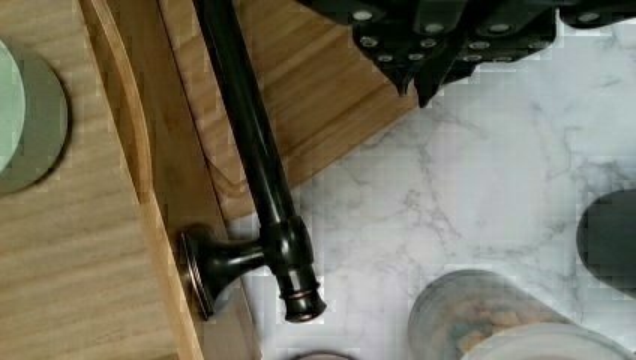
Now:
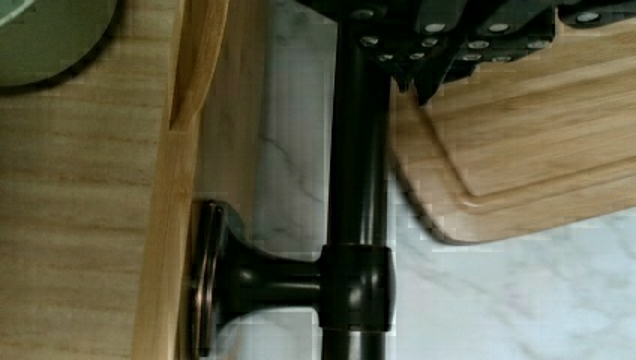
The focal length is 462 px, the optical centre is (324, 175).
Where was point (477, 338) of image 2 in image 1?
hidden
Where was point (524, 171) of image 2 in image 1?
hidden
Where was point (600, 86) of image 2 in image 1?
[302, 71]
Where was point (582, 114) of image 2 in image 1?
[295, 98]
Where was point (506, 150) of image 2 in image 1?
hidden
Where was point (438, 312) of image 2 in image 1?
hidden
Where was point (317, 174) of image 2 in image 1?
hidden
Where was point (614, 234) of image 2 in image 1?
[346, 172]
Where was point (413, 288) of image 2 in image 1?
hidden
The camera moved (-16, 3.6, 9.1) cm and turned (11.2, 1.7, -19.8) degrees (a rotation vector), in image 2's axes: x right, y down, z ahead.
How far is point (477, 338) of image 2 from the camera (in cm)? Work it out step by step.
In image 1: hidden, so can't triangulate
Depth: about 23.7 cm
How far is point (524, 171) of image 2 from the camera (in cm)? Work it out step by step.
In image 1: hidden, so can't triangulate
Depth: about 24.1 cm
